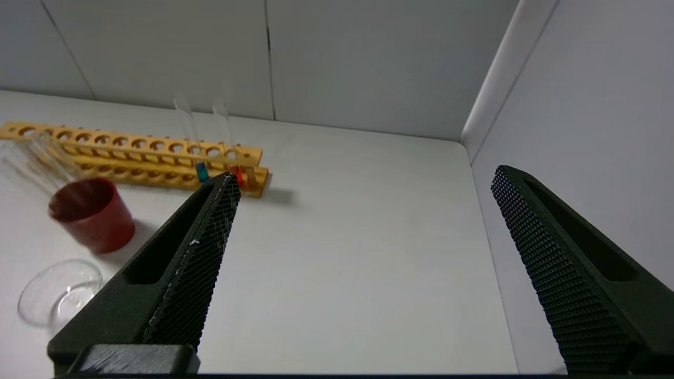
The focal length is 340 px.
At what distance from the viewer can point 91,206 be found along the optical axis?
0.495 m

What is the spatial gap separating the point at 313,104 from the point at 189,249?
64.4 centimetres

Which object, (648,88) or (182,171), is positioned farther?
(182,171)

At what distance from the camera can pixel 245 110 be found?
2.386 feet

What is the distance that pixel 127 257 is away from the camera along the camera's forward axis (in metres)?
0.503

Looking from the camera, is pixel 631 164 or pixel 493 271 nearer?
pixel 631 164

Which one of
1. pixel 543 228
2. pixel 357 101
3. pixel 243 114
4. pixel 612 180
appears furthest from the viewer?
pixel 243 114

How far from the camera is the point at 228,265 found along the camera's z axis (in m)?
0.508

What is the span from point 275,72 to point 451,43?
0.322m

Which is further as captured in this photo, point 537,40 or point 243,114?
point 243,114

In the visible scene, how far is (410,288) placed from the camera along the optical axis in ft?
1.665

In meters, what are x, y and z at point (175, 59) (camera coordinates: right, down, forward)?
(-0.314, -0.257, 0.651)

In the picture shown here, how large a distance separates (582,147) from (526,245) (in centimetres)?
34.3

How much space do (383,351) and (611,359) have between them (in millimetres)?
409

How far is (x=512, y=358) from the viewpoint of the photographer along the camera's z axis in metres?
0.451

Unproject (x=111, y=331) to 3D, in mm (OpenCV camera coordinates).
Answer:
(-44, 27, 66)

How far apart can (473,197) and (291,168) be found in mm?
345

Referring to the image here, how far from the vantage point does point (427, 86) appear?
25.39 inches

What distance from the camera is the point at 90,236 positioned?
1.506 ft

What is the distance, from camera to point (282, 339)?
1.453ft

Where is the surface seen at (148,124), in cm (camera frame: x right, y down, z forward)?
(-39.4, -14.3, 70.1)

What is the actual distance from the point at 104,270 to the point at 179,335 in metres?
0.513

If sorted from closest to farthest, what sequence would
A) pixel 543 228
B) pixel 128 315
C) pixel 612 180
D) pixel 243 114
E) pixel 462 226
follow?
1. pixel 128 315
2. pixel 543 228
3. pixel 612 180
4. pixel 462 226
5. pixel 243 114
